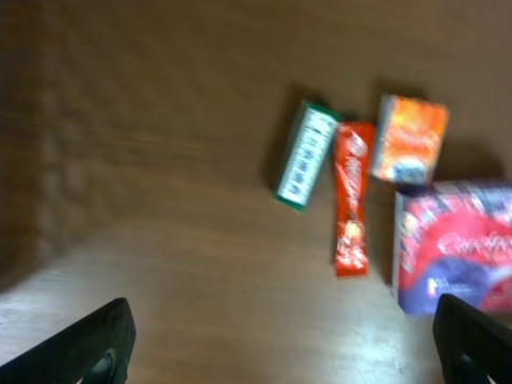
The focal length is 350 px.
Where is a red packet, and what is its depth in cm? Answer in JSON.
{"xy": [355, 132], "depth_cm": 32.4}
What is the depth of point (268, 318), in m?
0.38
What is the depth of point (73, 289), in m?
0.35
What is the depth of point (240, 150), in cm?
33.5
